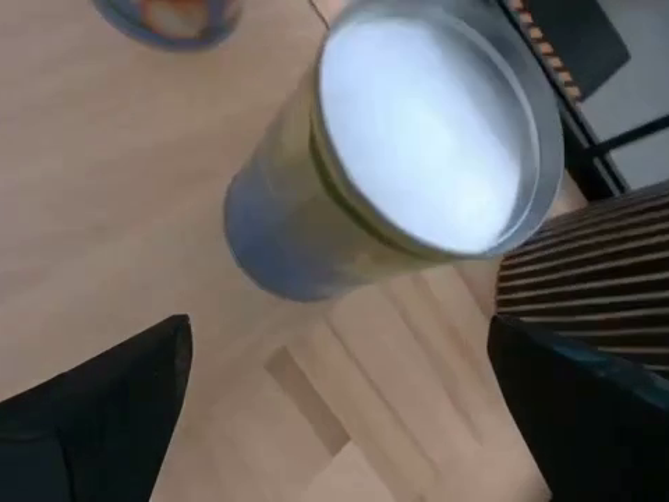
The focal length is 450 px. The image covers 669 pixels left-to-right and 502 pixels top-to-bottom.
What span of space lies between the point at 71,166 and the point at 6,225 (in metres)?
0.030

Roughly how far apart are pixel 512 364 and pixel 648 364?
0.492ft

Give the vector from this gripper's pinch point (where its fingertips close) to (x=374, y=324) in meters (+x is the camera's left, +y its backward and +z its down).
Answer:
(-0.018, -0.138, 0.021)

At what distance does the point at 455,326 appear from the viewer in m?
0.270

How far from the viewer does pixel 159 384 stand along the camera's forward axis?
8.4cm

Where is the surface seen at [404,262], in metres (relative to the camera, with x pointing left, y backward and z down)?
(-0.019, -0.122, 0.003)

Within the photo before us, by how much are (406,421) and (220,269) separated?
0.137 metres

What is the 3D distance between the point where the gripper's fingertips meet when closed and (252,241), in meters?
0.064

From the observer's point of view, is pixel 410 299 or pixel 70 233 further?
pixel 410 299

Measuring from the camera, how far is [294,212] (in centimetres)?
12.9

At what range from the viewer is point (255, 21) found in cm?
20.2

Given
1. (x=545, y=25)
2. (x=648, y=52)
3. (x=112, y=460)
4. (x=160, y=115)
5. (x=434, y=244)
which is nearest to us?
(x=112, y=460)

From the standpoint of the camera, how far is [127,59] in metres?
0.174

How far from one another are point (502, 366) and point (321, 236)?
0.057 m

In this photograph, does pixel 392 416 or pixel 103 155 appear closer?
pixel 103 155

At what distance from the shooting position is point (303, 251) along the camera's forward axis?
0.461ft

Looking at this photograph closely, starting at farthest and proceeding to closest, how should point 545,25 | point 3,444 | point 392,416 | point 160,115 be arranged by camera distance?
point 545,25, point 392,416, point 160,115, point 3,444

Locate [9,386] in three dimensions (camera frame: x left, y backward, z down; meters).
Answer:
(0.104, -0.136, 0.043)

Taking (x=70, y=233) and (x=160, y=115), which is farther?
(x=160, y=115)

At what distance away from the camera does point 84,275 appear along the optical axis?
0.152 m

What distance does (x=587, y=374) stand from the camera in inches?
3.04

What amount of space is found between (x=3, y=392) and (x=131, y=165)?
0.289 feet

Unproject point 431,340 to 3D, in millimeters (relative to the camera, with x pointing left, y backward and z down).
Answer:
(-55, -261, 51)

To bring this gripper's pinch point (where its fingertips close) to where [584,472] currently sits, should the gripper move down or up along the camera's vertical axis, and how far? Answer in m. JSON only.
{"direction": "down", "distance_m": 0.019}

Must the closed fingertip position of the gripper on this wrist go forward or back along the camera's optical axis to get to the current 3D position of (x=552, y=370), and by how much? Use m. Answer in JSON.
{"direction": "back", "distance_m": 0.024}

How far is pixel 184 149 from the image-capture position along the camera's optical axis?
0.579 feet

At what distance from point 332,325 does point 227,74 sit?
0.131 meters
